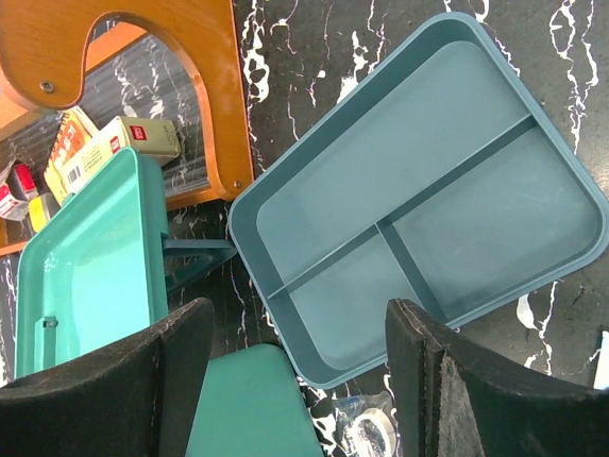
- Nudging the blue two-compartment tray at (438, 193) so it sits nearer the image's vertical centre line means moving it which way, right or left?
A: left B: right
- A
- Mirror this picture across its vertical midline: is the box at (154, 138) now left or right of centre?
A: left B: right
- B
